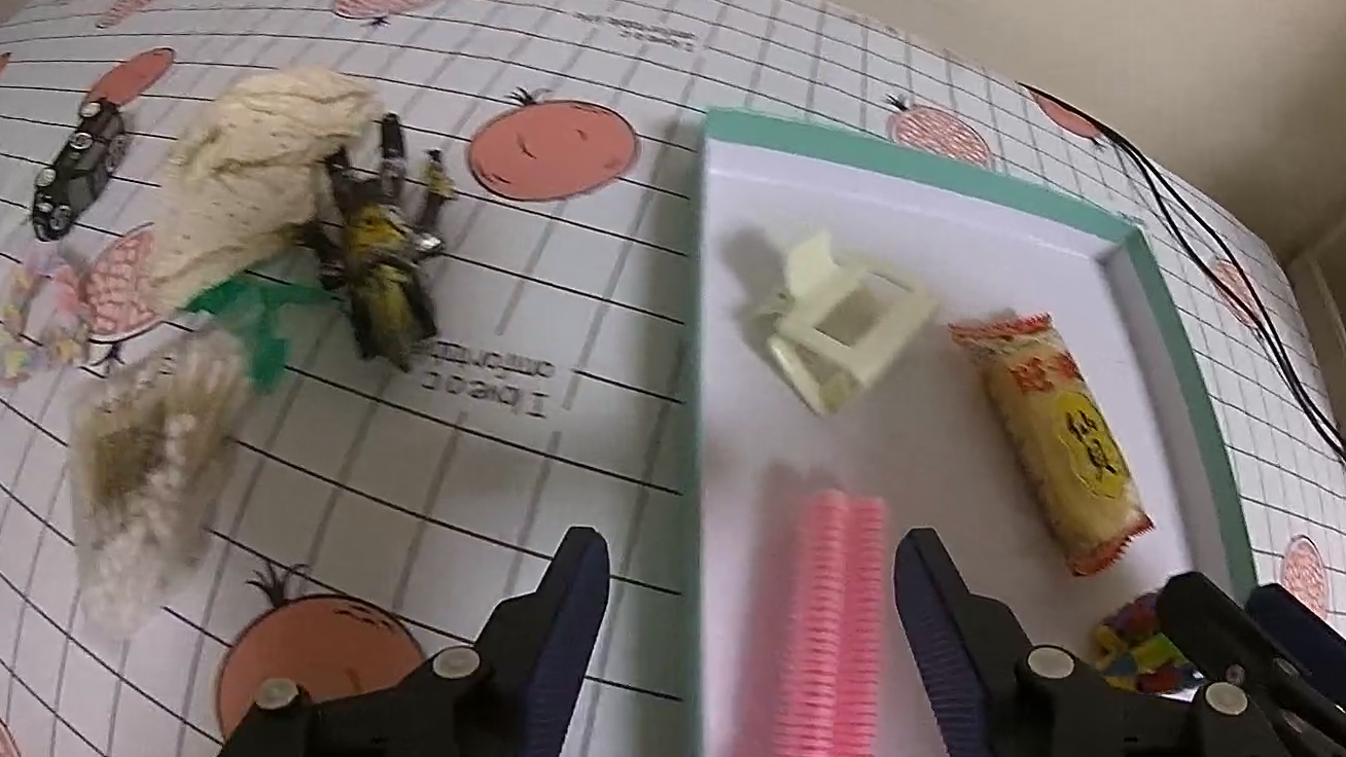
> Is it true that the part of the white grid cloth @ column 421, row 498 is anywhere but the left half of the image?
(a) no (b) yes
a
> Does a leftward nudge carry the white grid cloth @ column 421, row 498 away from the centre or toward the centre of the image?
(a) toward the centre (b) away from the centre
b
